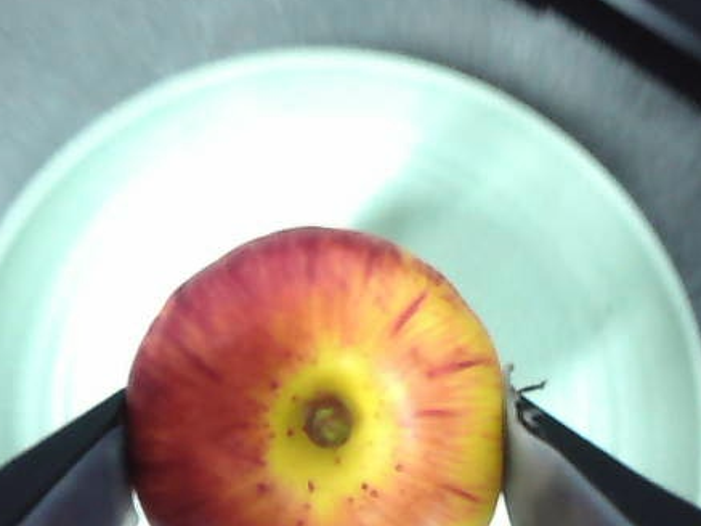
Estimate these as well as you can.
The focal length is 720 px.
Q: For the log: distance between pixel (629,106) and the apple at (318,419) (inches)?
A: Straight line: 6 in.
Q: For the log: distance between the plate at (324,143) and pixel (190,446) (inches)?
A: Straight line: 5 in.
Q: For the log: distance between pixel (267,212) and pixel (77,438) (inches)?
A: Straight line: 5 in.
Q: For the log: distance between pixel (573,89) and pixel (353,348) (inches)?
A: Straight line: 5 in.
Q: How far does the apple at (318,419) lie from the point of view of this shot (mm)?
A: Roughly 112 mm from the viewpoint.
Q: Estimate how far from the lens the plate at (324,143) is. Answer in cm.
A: Somewhere near 21 cm.
